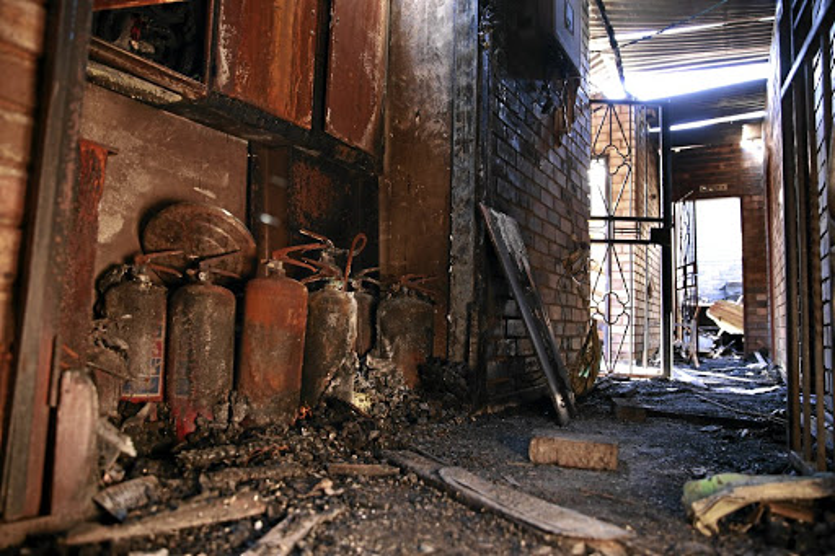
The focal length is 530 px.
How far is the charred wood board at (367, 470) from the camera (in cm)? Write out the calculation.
Opposite edges: (326, 469), (399, 471)
Physical span ~ 36.3 cm
Apparent span = sqrt((399 - 326)**2 + (471 - 469)**2) = 73 px
Distance = focal length * physical span / apparent span = 530 * 36.3 / 73 = 263.5 cm
